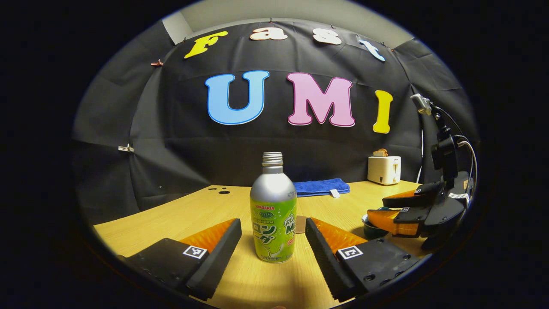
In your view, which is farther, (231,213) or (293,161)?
(293,161)

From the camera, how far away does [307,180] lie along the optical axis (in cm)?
62.6

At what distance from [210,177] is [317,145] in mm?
527

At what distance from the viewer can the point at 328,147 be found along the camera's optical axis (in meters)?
0.589

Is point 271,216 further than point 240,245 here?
No

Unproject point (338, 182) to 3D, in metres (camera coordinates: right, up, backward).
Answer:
(0.306, -0.136, -0.585)

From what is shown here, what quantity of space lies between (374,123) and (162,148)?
1101mm

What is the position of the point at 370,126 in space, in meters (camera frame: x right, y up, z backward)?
(0.516, 0.180, -0.576)

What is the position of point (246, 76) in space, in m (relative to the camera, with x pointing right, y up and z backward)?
(-0.117, 0.403, -0.499)

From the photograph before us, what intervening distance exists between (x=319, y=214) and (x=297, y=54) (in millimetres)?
760

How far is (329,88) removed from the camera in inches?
20.23

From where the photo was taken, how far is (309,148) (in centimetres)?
58.5

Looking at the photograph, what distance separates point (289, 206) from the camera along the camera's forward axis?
0.463 feet

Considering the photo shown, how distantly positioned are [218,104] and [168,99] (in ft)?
1.032

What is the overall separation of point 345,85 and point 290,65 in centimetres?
28.4

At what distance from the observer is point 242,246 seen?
18.8 cm

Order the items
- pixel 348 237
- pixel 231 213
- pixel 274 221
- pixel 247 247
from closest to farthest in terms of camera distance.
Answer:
1. pixel 348 237
2. pixel 274 221
3. pixel 247 247
4. pixel 231 213

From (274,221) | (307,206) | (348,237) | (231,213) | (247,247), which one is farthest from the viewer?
(307,206)

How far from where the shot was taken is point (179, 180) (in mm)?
553

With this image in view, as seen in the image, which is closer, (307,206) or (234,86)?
(307,206)

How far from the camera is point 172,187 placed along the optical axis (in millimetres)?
527

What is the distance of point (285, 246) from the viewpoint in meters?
0.140

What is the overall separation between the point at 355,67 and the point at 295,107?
48.9cm
